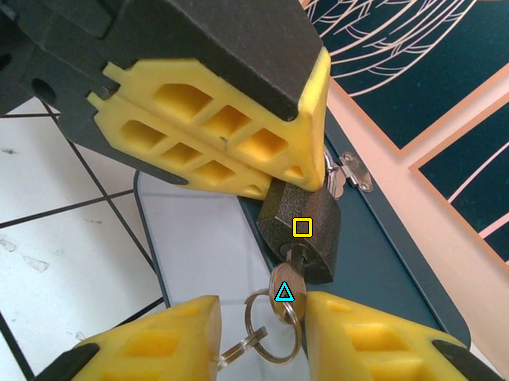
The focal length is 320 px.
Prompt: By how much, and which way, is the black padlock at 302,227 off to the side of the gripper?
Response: 0.5 inches right.

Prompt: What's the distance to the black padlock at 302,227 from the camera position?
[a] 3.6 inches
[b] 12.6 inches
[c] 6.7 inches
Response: a

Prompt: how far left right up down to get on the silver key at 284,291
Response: 0.3 inches right; 0.4 inches up.

